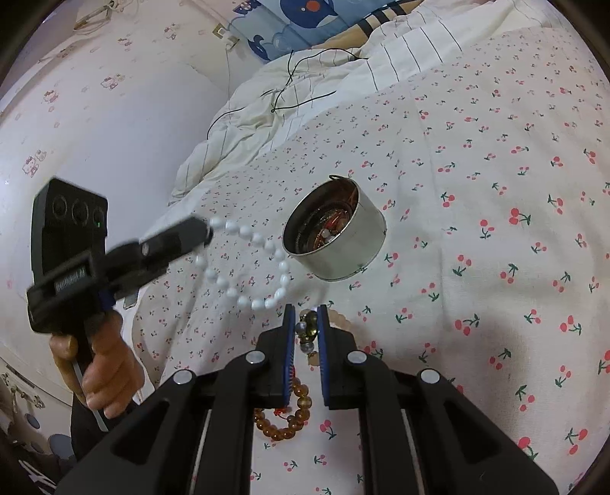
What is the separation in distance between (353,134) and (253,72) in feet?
2.876

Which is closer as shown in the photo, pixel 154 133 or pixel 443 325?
pixel 443 325

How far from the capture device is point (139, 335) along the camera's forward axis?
367 millimetres

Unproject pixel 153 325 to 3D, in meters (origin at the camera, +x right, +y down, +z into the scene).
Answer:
(-0.307, 0.141, 0.387)

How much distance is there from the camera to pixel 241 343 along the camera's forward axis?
281mm

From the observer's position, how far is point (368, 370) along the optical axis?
0.223 ft

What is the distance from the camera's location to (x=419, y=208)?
0.595ft

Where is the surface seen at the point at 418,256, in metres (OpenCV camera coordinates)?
(0.084, 0.001, 0.160)

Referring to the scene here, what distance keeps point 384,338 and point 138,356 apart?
1.498 ft

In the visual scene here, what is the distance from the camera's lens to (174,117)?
775mm

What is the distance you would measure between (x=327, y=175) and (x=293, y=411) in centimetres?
30.4

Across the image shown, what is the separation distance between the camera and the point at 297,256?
215mm

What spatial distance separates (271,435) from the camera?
0.163 meters

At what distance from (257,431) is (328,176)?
1.095 ft

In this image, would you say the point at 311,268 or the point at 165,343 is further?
the point at 165,343

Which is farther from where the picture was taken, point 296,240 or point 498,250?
point 296,240

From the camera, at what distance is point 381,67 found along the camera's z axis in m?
0.372
